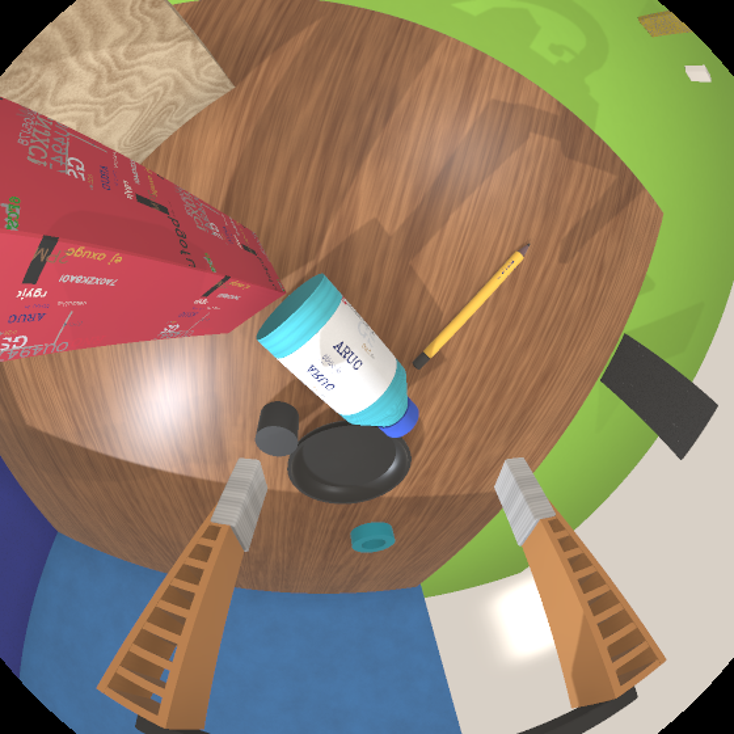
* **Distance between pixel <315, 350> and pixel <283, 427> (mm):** 79
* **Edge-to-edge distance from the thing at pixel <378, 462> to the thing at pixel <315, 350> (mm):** 6
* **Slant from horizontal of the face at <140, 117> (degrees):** 90
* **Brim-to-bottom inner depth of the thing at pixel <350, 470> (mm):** 14
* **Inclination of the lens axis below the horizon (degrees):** 58
